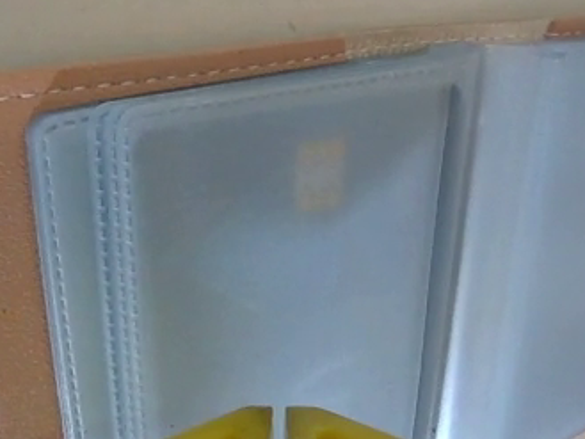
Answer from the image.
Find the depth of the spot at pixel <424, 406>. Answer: 5.5 inches
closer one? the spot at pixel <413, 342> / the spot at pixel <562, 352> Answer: the spot at pixel <413, 342>
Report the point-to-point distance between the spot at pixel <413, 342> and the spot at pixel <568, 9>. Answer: 2.7 inches
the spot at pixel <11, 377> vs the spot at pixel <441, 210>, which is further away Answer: the spot at pixel <441, 210>
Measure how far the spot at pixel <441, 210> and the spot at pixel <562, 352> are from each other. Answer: 2.3 inches
